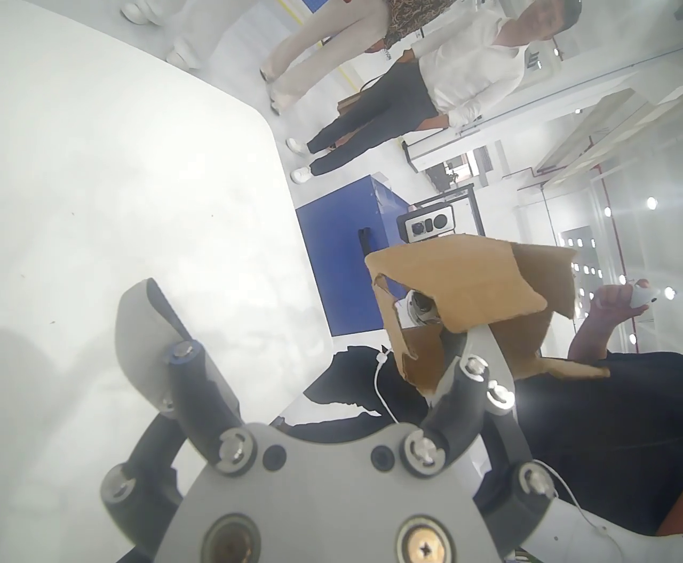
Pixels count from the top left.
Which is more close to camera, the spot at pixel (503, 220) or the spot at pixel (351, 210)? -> the spot at pixel (351, 210)
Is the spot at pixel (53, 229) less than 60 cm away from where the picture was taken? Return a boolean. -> true
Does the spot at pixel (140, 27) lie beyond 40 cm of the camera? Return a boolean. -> true
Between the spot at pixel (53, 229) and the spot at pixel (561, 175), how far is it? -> 774 cm
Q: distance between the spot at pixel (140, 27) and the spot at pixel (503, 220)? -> 670 cm
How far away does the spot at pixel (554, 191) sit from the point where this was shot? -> 549 cm
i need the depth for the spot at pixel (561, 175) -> 532 cm
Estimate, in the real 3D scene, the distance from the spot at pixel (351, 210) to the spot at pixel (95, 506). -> 68 cm
